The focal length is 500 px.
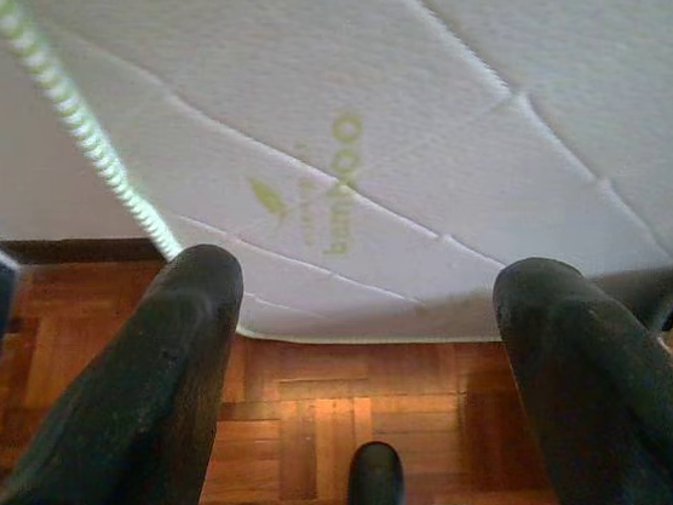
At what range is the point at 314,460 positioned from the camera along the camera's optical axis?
0.640 meters

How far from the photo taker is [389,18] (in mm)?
171

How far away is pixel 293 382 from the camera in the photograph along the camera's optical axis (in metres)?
0.675

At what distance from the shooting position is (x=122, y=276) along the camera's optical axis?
72.2cm

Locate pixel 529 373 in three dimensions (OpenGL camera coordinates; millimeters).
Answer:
(35, -22, -89)

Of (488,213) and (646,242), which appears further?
(646,242)

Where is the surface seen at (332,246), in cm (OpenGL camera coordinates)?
(-0.4, 0.4, -35.4)

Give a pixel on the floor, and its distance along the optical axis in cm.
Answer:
(297, 434), 65.3 cm

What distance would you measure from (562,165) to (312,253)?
18.0 cm

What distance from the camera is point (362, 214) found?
0.308 m

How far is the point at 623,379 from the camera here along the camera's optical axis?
0.064 m

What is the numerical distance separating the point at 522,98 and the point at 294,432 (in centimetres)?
55.5

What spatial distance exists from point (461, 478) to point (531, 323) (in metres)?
0.629

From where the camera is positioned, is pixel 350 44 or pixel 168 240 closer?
pixel 350 44

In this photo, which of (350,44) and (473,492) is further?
(473,492)

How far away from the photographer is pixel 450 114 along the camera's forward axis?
8.63 inches

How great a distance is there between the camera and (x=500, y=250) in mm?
373

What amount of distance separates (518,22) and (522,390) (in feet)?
0.453
